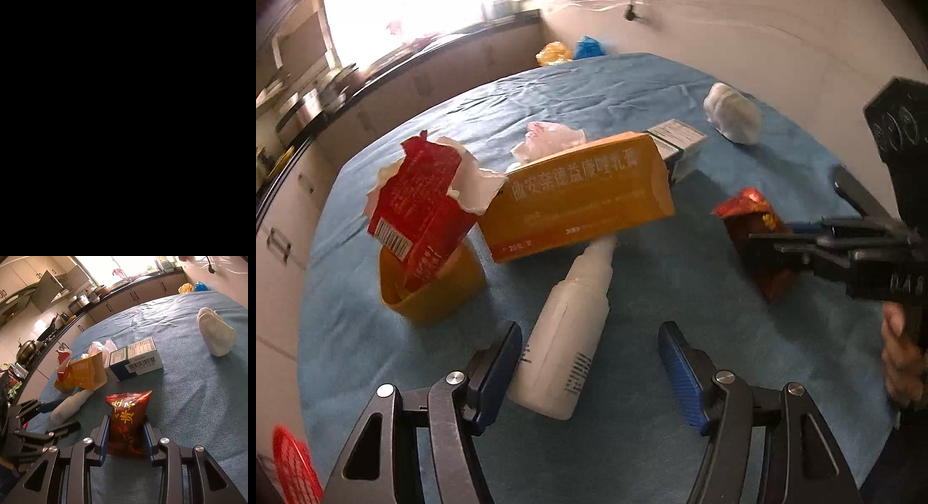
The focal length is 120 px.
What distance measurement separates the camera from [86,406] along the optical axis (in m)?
0.190

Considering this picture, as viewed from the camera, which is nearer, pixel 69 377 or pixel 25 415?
pixel 25 415

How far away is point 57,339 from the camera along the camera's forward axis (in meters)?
1.065

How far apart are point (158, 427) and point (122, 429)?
1.73 inches

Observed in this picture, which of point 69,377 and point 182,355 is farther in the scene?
point 69,377

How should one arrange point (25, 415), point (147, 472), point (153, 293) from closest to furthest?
point (147, 472) < point (25, 415) < point (153, 293)

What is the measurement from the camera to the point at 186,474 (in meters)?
0.068

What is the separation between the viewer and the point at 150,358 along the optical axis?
0.149m

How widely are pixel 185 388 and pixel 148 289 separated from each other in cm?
149.7

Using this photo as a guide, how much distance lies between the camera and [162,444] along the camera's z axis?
0.066 metres

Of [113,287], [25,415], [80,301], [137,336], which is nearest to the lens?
[25,415]

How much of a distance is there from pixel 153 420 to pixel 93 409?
0.098 meters

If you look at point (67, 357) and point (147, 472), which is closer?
point (147, 472)

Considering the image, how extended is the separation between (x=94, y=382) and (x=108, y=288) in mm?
2096

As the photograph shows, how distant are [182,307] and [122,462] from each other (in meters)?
0.372

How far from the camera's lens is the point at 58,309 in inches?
62.89

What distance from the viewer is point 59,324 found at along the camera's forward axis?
5.184 ft

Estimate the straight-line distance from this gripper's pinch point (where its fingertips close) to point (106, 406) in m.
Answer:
0.049

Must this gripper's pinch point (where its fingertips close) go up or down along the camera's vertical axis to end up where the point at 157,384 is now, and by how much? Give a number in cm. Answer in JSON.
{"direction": "up", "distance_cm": 3.9}

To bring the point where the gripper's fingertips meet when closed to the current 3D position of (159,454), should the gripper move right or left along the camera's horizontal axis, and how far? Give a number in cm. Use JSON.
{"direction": "right", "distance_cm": 2.1}

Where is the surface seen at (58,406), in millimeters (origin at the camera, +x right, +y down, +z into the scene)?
(-119, 46, 185)

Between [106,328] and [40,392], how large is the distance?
2.814 feet

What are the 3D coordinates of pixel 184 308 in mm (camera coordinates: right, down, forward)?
(165, -201, 247)

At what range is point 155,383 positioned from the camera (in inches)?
5.95

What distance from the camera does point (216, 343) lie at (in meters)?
0.109

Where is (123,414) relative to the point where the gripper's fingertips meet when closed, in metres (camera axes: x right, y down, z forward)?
(-0.003, -0.016, -0.030)

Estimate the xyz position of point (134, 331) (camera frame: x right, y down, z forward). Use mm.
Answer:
(26, -125, 278)
